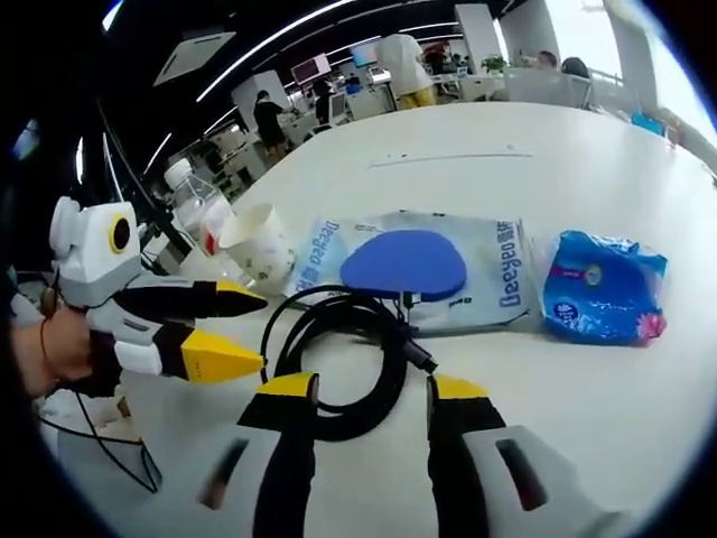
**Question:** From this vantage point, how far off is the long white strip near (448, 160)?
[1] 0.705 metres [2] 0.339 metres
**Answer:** 2

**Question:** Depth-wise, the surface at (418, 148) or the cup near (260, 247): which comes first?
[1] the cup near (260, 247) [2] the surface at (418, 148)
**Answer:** 1

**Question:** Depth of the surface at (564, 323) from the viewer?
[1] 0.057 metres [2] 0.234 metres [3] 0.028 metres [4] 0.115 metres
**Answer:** 4

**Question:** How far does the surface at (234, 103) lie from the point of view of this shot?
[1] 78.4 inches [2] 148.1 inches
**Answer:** 2

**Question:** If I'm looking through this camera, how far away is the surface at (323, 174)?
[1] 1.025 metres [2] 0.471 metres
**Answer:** 2

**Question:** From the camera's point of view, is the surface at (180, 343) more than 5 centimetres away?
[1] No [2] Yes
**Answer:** 2

